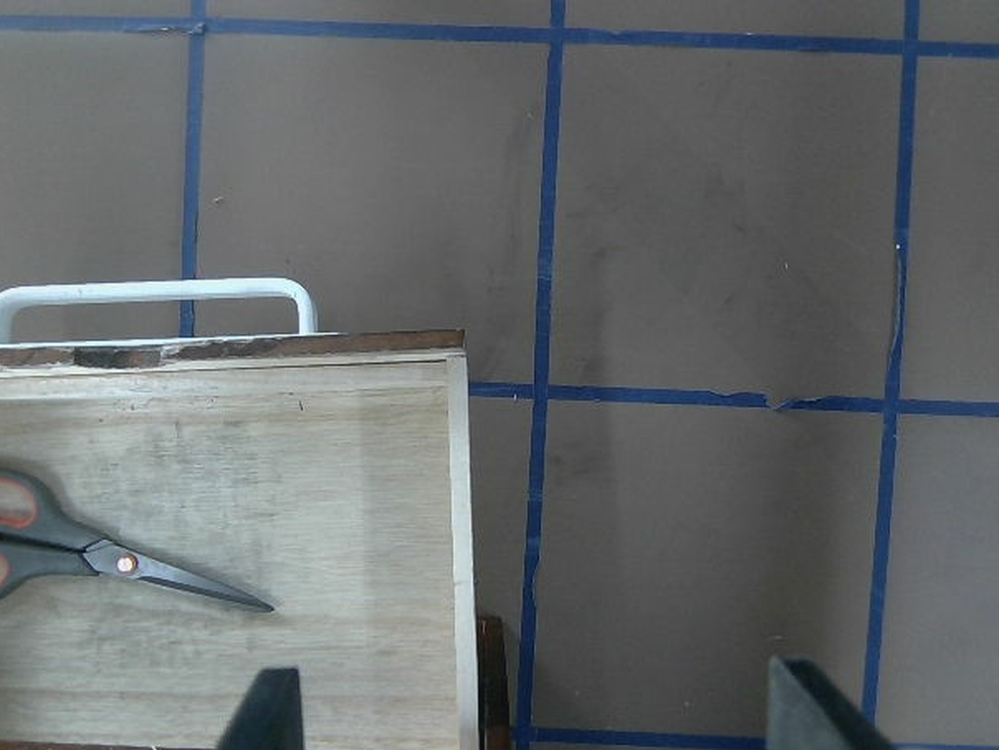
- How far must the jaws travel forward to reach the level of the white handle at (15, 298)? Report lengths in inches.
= 8.9
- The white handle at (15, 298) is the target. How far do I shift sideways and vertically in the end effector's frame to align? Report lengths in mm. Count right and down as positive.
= [-241, -85]
